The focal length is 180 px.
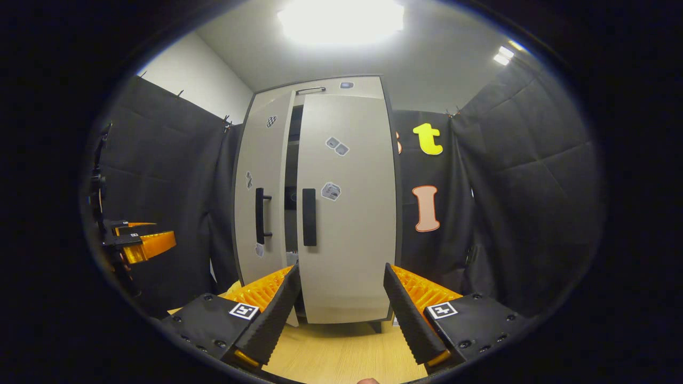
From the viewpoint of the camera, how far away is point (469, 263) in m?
0.82

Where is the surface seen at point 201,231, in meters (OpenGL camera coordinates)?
(-0.911, -0.261, -0.797)

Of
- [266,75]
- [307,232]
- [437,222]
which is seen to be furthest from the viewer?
[266,75]

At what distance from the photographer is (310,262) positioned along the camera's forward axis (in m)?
0.39

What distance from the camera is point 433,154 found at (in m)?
1.05

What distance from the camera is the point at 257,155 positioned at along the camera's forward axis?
17.75 inches

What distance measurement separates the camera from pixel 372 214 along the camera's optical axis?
1.388 feet

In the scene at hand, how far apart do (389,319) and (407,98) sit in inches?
66.53

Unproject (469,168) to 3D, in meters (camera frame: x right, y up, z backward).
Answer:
(0.849, 0.212, -0.905)

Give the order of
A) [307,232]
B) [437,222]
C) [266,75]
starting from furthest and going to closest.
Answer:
[266,75]
[437,222]
[307,232]

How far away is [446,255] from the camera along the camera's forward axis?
3.027 feet

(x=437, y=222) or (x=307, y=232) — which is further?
(x=437, y=222)

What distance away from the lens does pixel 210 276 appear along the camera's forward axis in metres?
0.78

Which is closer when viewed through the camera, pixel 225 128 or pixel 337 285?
pixel 337 285

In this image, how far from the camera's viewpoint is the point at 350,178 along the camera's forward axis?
42.4 cm

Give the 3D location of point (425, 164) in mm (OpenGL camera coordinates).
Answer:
(560, 247, -1048)

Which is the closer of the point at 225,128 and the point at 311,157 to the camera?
the point at 311,157

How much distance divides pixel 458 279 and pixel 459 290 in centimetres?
10.1

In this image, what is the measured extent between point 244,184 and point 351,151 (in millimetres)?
342

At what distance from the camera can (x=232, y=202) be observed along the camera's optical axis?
0.49 metres

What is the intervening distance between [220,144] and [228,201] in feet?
1.74

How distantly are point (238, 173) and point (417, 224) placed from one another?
39.91 inches

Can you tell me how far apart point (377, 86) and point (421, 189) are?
30.73 inches
